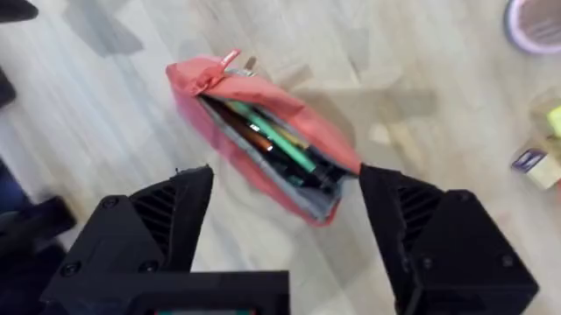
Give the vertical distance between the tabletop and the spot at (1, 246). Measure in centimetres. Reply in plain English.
Its height is 8.1cm.

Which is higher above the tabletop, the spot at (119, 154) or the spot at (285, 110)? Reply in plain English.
It's the spot at (285, 110).

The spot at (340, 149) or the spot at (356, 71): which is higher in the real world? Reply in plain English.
The spot at (340, 149) is higher.

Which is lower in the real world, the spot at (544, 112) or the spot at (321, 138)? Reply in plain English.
It's the spot at (544, 112).

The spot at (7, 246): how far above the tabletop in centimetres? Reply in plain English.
Its height is 7.4cm.

